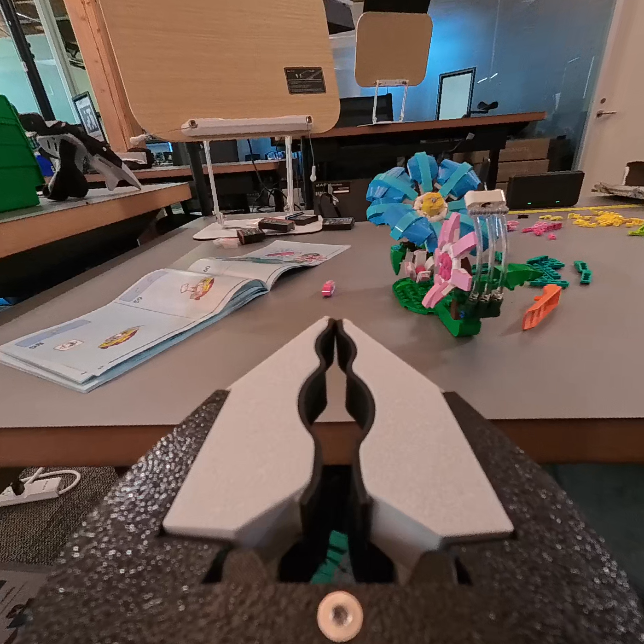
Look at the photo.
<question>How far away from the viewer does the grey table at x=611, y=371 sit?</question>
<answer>21.2 cm</answer>
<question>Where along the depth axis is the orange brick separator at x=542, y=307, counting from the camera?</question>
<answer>28.2 cm</answer>
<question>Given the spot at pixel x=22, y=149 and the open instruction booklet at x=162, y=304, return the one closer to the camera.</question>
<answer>the open instruction booklet at x=162, y=304</answer>
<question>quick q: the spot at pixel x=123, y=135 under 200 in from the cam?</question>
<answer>yes</answer>
